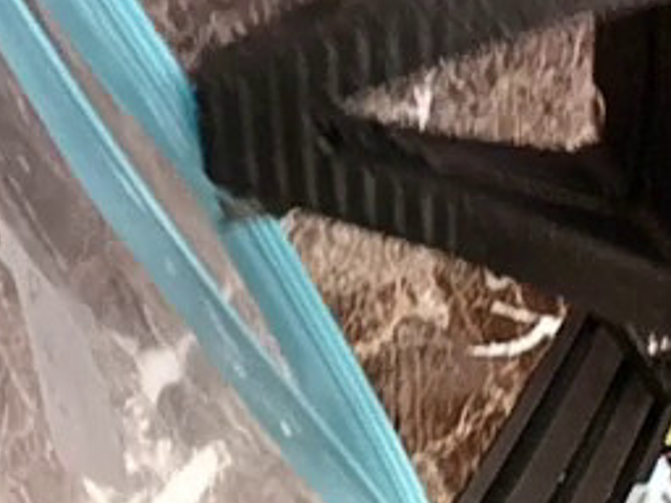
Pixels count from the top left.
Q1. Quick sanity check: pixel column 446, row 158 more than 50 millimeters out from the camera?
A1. Yes.

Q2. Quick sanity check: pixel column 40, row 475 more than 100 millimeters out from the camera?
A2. Yes.

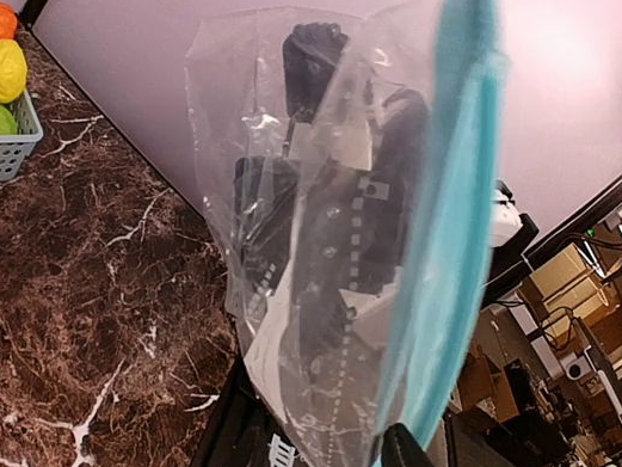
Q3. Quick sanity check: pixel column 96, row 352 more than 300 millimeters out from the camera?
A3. Yes.

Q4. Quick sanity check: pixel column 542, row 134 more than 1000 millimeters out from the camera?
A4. No.

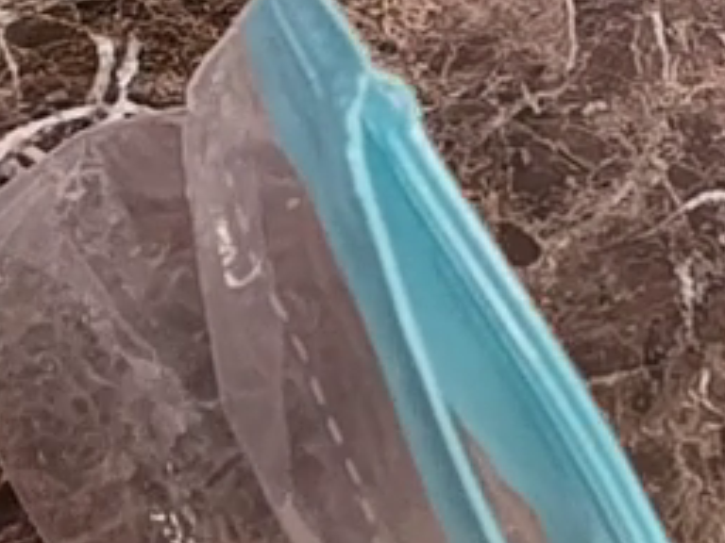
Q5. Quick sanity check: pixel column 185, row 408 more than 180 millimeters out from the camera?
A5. Yes.

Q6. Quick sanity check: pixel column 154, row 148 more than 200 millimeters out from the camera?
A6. Yes.

